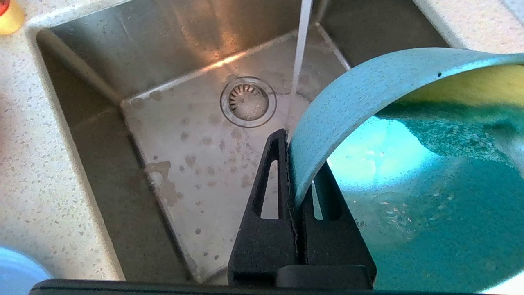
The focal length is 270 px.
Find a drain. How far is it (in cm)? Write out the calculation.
Position in the image: (248, 98)
Opposite edges: (220, 102), (276, 102)
Span in pixels = 276 − 220 = 56 px
Real span ≈ 11.5 cm
Depth = focal length × real span ÷ span in pixels = 270 × 11.5 ÷ 56 = 55.4 cm
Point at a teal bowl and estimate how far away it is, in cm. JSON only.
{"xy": [435, 204], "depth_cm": 14.5}
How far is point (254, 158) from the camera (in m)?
0.522
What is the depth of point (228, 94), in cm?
55.6
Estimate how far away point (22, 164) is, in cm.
27.4
